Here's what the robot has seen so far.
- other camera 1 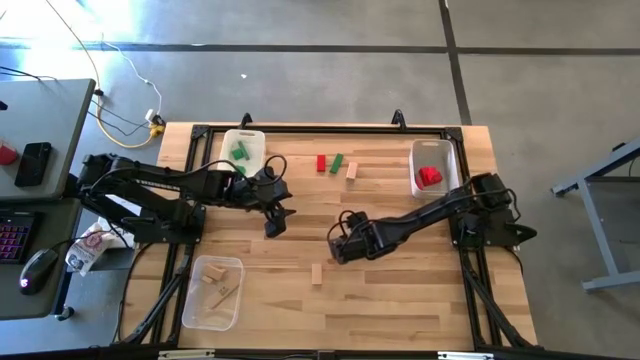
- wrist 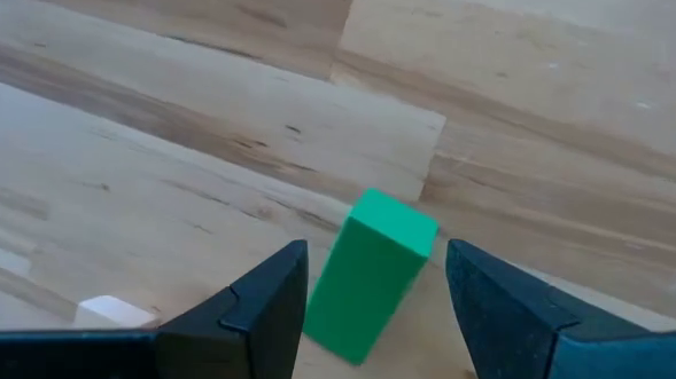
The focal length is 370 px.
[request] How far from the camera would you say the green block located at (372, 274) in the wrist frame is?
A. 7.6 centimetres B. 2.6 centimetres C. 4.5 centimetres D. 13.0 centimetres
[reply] D.
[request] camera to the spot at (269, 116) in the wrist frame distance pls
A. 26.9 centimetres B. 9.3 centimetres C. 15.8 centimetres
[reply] C.
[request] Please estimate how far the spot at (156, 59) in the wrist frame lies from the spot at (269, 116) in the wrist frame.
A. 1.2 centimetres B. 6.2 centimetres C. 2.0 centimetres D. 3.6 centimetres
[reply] B.
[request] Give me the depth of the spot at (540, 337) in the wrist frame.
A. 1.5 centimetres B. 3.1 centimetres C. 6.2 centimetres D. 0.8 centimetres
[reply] C.
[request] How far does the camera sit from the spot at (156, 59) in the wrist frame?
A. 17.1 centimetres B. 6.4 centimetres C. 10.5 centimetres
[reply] A.
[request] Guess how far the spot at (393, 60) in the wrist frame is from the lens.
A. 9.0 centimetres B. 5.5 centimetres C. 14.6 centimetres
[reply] C.
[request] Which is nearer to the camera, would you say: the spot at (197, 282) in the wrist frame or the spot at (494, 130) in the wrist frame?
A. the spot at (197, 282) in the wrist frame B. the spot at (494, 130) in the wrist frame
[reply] B.
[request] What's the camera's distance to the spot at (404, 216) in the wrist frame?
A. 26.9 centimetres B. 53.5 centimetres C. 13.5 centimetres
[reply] C.
